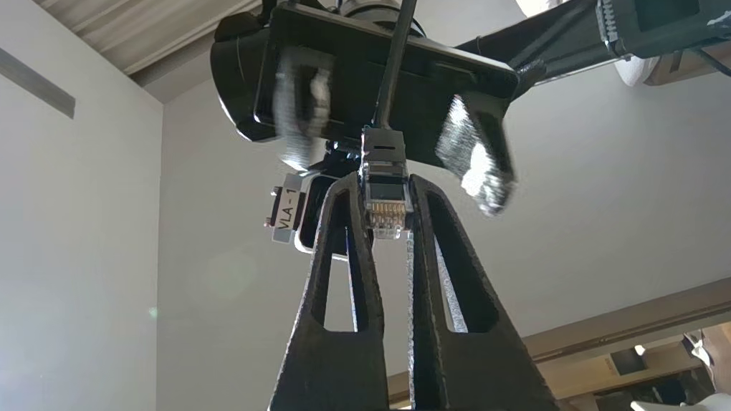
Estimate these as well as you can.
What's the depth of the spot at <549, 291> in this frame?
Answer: 155.8 centimetres.
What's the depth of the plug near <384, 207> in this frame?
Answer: 11.7 centimetres.
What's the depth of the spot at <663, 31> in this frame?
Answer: 39.9 centimetres.
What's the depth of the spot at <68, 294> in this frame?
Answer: 197.3 centimetres.
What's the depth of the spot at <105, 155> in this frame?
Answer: 239.7 centimetres.
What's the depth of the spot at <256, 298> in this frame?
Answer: 210.3 centimetres.
